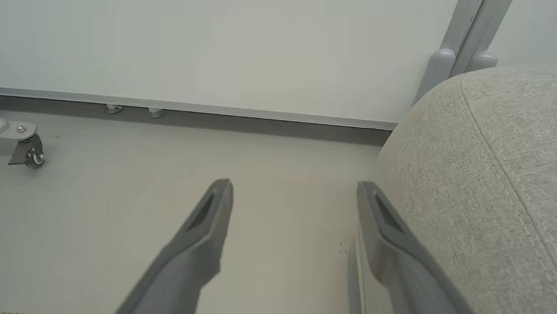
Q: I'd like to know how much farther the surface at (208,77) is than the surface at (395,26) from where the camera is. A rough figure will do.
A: It's 110 mm farther away.
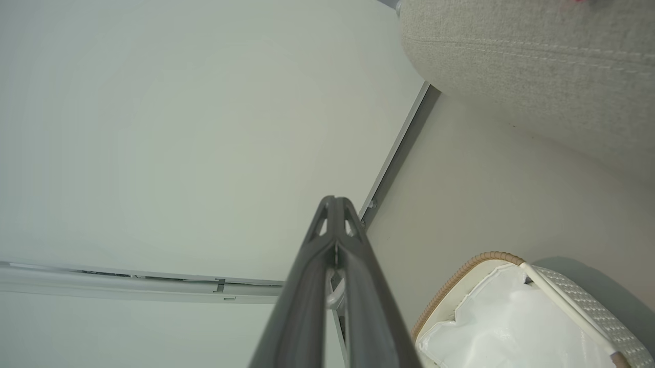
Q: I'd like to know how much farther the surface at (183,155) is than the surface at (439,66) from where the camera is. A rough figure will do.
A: It's 336 mm farther away.
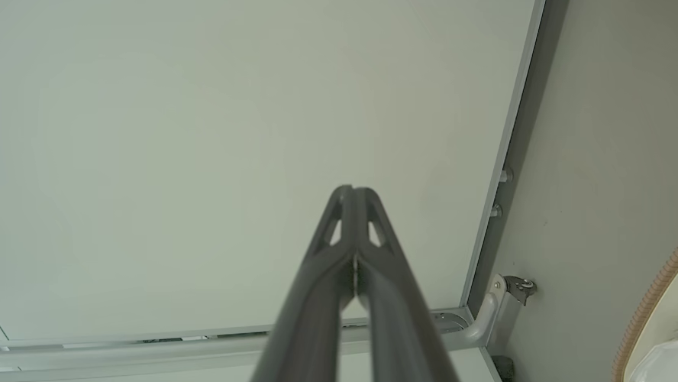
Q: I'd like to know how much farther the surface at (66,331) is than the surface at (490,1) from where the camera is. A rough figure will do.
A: It's 259 mm farther away.
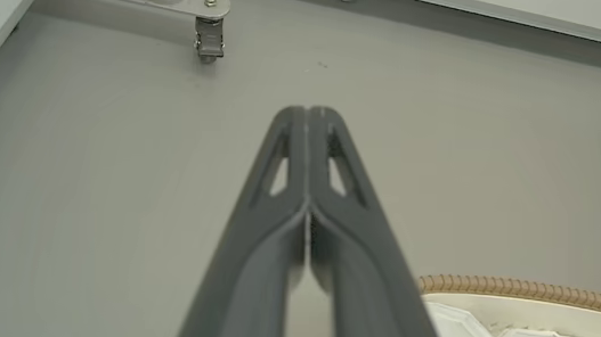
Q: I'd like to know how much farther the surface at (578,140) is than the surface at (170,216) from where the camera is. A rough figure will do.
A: It's 193 mm farther away.
